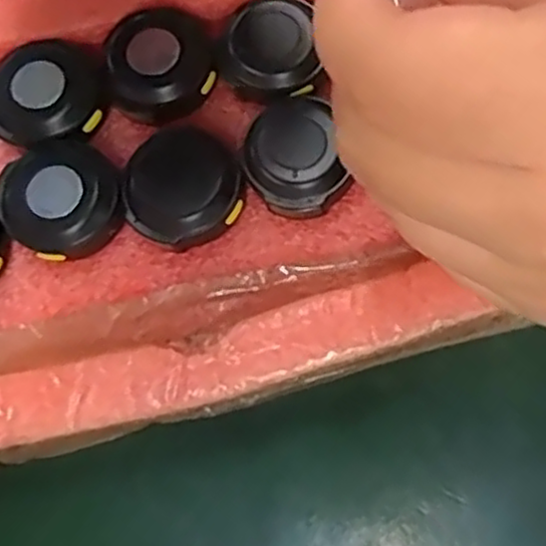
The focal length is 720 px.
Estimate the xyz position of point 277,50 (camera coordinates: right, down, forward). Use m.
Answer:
(0.001, -0.060, 0.191)

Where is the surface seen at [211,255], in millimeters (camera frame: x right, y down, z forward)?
(-15, -5, 191)

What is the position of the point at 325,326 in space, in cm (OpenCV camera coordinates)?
(1.3, 1.2, 17.0)

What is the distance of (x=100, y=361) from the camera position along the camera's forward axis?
17.5 centimetres

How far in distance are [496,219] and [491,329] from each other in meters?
0.062

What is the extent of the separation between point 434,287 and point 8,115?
0.119m

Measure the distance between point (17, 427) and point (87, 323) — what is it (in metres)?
0.029

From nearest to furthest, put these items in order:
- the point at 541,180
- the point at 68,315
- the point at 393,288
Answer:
the point at 541,180, the point at 393,288, the point at 68,315

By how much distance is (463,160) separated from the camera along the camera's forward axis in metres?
0.107

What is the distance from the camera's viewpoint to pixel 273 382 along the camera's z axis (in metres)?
0.169

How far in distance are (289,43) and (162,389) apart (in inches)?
3.71

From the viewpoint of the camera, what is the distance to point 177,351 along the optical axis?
0.174m

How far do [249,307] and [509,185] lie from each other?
0.086m

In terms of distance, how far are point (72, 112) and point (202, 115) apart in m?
0.034

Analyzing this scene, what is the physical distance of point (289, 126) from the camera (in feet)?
0.602

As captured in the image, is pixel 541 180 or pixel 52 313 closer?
pixel 541 180

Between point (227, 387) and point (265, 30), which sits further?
point (265, 30)

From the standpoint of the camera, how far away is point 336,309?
17.1cm

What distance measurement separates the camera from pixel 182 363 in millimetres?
172

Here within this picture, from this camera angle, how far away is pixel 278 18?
191 mm

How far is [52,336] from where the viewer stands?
0.614 ft

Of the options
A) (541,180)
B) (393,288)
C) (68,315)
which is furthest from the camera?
(68,315)

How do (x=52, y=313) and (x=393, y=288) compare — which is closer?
(x=393, y=288)
